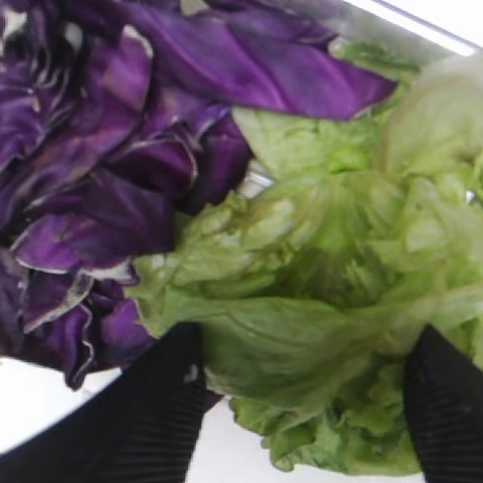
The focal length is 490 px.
Query: How far must the fingertips go to be at the folded lettuce at (353, 262)? (in centimeters) Format: JSON
Result: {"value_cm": 2.9}
